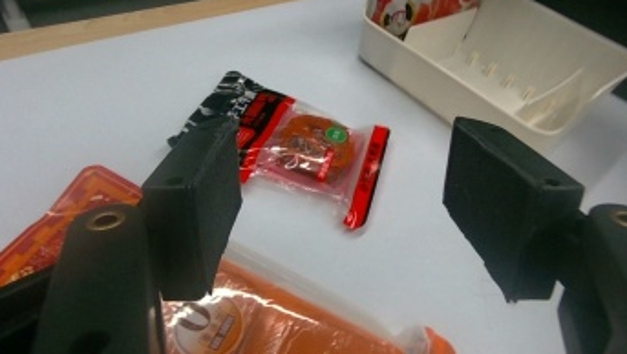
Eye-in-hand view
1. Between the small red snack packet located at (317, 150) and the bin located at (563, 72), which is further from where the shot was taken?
The bin sits farther back.
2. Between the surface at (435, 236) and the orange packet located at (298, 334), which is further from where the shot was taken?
The surface at (435, 236) sits farther back.
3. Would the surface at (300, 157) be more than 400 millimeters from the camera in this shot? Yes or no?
no
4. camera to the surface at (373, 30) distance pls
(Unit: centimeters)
The camera is 39.0 centimeters from the surface at (373, 30).
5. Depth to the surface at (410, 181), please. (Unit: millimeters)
It's about 325 millimeters away.
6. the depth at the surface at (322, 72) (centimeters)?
40.8 centimeters from the camera.
